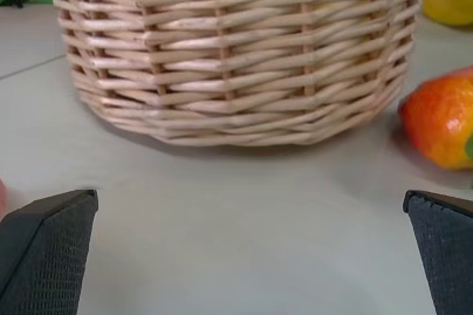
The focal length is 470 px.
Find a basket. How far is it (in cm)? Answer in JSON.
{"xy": [240, 20], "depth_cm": 18.2}
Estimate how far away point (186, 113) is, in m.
0.211
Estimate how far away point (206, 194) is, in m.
0.206
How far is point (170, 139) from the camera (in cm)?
22.0
